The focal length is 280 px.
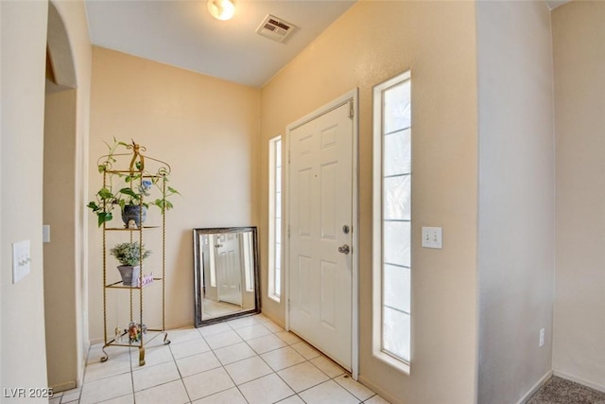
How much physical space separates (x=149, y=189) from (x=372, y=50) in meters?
2.42

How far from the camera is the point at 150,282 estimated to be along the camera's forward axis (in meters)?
2.60

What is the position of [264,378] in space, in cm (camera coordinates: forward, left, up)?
(210, 28, -131)

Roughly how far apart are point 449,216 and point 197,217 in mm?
2558

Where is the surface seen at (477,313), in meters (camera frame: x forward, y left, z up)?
(1.43, -0.89, -0.57)

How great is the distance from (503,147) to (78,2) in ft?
9.48

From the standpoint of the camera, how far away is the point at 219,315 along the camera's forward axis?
3.15 m

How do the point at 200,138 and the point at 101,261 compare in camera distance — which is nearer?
the point at 101,261

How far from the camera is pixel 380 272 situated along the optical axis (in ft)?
6.53

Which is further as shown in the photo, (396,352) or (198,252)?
(198,252)

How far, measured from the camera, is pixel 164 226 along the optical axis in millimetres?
2826

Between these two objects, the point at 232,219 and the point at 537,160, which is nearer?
the point at 537,160

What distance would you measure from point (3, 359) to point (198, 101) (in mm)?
2926

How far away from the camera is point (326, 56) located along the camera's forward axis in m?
2.45

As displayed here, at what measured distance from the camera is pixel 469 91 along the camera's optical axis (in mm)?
1466

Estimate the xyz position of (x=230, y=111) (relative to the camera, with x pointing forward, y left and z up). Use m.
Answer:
(3.41, 0.87, 1.09)

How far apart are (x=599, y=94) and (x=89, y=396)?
403 centimetres

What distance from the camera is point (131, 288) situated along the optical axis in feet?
7.98

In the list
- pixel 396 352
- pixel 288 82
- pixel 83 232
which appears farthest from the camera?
pixel 288 82

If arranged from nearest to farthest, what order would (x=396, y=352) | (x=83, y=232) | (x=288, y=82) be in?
1. (x=396, y=352)
2. (x=83, y=232)
3. (x=288, y=82)

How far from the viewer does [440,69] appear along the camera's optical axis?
5.21 feet

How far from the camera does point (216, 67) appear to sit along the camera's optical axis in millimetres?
3086

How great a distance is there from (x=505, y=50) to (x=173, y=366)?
3.18 m
